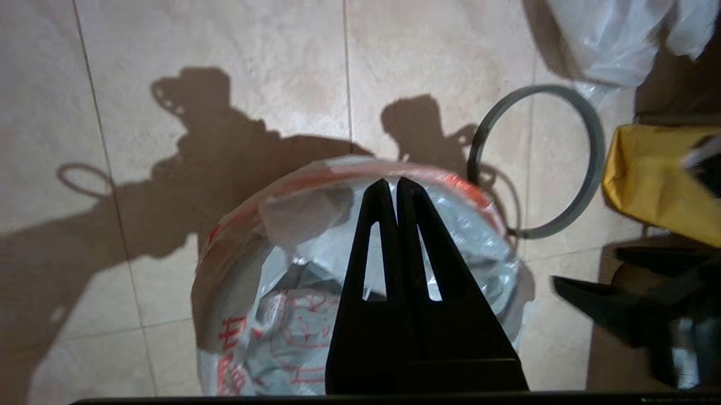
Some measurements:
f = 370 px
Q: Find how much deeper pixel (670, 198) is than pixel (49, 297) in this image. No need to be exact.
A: 3 in behind.
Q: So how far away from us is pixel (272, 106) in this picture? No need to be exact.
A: It's 19 in away.
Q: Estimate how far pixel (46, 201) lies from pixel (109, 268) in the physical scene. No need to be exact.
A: Straight line: 4 in.
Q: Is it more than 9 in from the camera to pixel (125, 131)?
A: Yes.
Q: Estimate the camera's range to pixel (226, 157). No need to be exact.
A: It's 19 in away.
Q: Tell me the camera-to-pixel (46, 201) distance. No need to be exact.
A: Looks like 17 in.
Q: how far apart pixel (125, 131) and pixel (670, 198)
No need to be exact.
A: Approximately 30 in.
